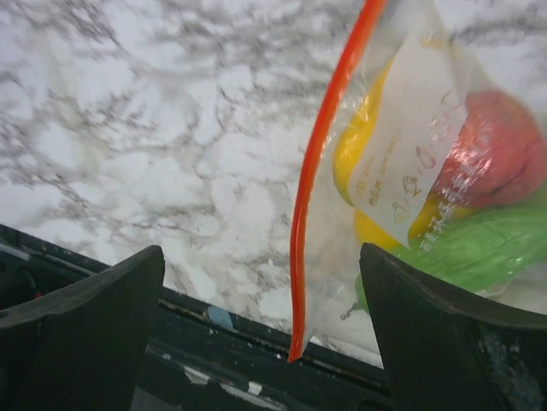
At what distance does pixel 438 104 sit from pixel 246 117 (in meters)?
0.220

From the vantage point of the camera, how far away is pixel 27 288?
1.613ft

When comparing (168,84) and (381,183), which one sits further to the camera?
(168,84)

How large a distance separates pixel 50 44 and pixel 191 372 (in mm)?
475

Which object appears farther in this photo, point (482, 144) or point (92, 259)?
point (92, 259)

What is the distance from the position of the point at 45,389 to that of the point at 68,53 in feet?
1.631

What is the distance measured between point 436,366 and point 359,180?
5.92 inches

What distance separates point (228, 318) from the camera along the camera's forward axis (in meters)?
0.397

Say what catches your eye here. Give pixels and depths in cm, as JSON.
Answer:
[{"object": "food", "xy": [345, 159], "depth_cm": 22.4}]

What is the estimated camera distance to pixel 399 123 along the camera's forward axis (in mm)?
193

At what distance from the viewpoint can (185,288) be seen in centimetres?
41.0

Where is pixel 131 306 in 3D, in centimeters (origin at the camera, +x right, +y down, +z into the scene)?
(-4.8, 3.3, 11.1)

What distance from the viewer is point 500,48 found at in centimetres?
27.1

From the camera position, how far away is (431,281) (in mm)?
97

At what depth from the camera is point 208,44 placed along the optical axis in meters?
0.365

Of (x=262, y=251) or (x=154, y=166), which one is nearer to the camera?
(x=262, y=251)

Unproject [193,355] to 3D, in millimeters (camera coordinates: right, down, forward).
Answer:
(-102, 185, 416)

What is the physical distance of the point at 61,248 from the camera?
1.588ft
